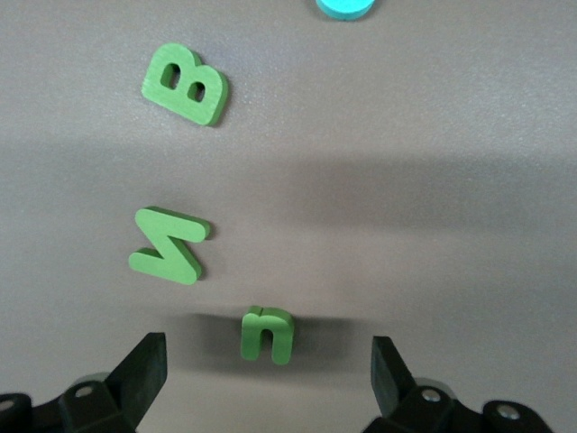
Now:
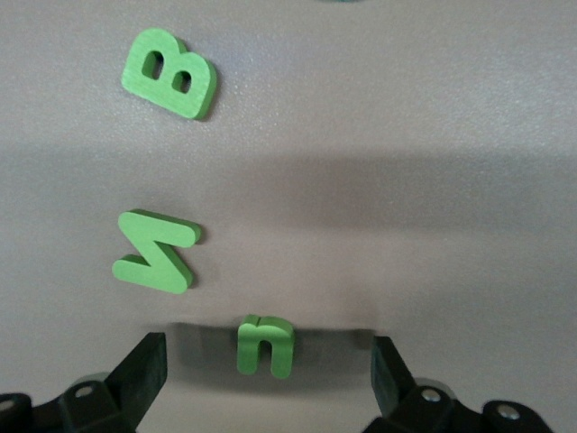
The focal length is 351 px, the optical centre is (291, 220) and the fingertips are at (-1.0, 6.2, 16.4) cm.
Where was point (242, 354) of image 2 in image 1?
[245, 342]
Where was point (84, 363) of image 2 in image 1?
[99, 348]
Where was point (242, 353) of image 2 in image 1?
[245, 340]
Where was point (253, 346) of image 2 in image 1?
[256, 335]
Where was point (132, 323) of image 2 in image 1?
[144, 311]
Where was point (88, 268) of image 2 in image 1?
[106, 259]
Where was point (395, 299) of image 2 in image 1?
[387, 293]
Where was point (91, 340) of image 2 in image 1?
[106, 326]
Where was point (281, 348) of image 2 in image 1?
[282, 337]
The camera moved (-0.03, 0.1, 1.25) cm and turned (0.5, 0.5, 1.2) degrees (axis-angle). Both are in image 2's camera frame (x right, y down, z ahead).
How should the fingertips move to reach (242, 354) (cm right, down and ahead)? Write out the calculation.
Same point in image 1: (245, 342)
Lens distortion: small
Corrected for the turn = (245, 342) rotated by (-0.5, -0.5, -1.2) degrees = (244, 347)
Disparity in y = 347 - 354 = -7 px, too small to triangulate
Depth by eye ~ 14.7 cm
Right of the camera = (x - centre x) * depth / focal length = (242 - 291) * 14.7 / 351 = -2.1 cm
Down from the camera = (y - centre y) * depth / focal length = (354 - 220) * 14.7 / 351 = 5.6 cm
Offset = (right, down, depth) - fingertips = (-2.1, 5.6, 14.7) - (-1.0, 6.2, 16.4) = (-1.1, -0.6, -1.7) cm
Would the fingertips close on that exact spot? yes
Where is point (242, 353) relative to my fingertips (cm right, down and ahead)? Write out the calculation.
Same point in image 1: (245, 340)
Lens distortion: small
Corrected for the turn = (245, 340) rotated by (-0.5, -0.5, -1.2) degrees = (244, 345)
Disparity in y = 345 - 353 = -8 px, too small to triangulate
Depth by eye ~ 14.7 cm
Right of the camera = (x - centre x) * depth / focal length = (242 - 291) * 14.7 / 351 = -2.1 cm
Down from the camera = (y - centre y) * depth / focal length = (353 - 220) * 14.7 / 351 = 5.6 cm
Offset = (right, down, depth) - fingertips = (-2.1, 5.6, 14.7) - (-1.0, 6.2, 16.4) = (-1.1, -0.6, -1.7) cm
Would the fingertips close on that exact spot? yes
